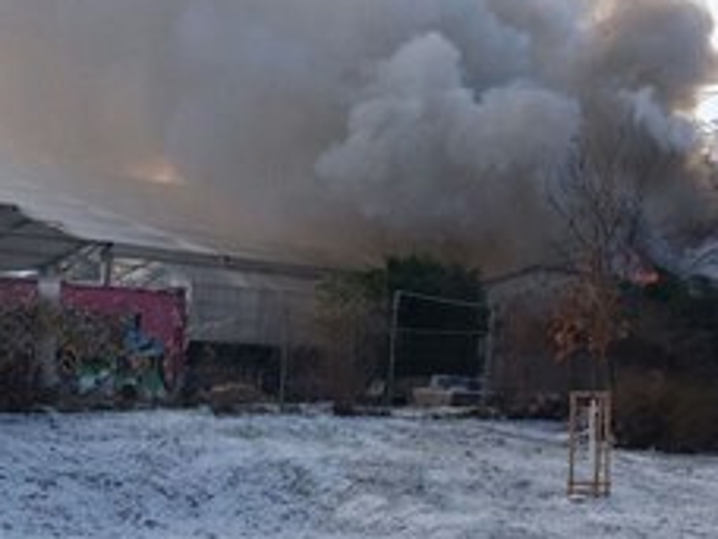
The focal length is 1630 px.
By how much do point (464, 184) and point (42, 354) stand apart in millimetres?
21343

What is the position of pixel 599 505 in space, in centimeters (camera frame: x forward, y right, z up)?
(1900, 283, -279)

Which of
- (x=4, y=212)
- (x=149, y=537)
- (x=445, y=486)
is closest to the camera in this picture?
(x=149, y=537)

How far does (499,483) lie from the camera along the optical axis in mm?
20032

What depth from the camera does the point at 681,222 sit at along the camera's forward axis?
36.4 meters

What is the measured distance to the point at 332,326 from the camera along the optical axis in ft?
99.7

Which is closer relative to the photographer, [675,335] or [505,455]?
[505,455]

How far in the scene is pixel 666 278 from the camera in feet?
107

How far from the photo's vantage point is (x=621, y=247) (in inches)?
1341

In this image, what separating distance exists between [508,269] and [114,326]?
18533 millimetres

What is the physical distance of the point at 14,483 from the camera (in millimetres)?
17044

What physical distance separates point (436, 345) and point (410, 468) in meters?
13.5

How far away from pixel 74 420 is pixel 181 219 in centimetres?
2472

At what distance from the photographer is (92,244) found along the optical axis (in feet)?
114

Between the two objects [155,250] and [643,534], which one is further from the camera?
[155,250]

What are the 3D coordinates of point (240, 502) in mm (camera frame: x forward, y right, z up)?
(18027, -1270, -2541)

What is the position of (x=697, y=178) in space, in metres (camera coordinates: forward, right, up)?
(39.57, 8.34, 2.26)

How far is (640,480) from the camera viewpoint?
71.1 ft

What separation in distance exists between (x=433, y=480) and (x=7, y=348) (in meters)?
5.51

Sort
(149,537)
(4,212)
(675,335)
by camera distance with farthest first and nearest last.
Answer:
1. (4,212)
2. (675,335)
3. (149,537)

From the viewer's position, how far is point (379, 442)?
72.1ft

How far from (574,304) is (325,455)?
9041 millimetres

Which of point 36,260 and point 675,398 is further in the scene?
point 36,260
